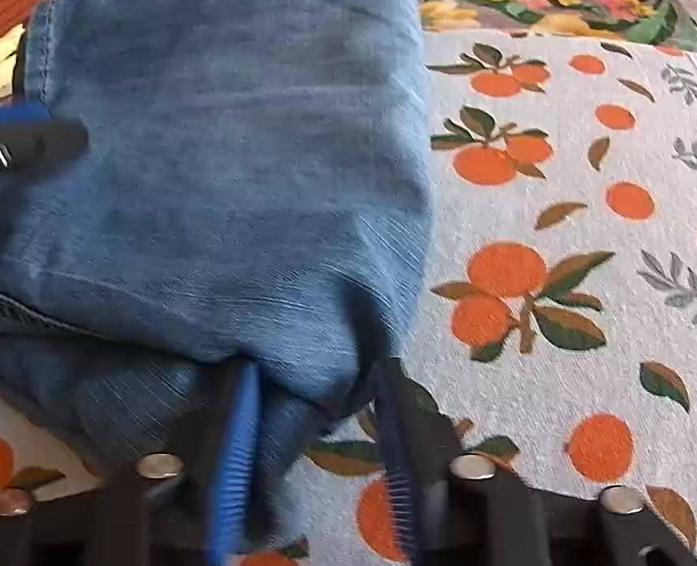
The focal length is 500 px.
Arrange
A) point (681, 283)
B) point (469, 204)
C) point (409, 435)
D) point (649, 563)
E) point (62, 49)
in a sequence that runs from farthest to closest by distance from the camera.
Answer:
point (62, 49) → point (469, 204) → point (681, 283) → point (409, 435) → point (649, 563)

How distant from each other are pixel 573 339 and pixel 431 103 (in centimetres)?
15.2

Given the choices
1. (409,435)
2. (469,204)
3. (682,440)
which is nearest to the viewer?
(409,435)

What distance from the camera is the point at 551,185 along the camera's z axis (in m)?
0.212

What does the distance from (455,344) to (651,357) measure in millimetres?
71

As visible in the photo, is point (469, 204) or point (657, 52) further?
point (657, 52)

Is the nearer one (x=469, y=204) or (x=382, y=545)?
(x=382, y=545)

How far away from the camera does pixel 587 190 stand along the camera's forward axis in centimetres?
20.6

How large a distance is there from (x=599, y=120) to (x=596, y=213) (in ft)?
0.221

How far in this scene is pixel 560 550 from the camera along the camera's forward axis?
0.072 metres

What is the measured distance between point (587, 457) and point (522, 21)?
2.984ft

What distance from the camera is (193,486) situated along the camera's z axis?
7.8 cm

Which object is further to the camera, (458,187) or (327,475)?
(458,187)

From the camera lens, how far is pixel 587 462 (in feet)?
0.459

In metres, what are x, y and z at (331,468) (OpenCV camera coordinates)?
(-0.005, 0.058, 0.156)

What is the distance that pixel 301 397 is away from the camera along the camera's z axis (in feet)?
0.439

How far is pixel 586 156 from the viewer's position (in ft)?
0.717

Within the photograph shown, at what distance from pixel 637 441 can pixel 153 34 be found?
0.291m

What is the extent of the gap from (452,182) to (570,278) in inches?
2.77

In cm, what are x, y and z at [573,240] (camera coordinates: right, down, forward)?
(8.9, -1.6, 19.2)

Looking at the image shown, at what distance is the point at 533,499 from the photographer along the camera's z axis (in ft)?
0.244

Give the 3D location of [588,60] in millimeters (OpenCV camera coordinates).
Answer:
(146, -130, 266)

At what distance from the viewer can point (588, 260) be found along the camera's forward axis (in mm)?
185
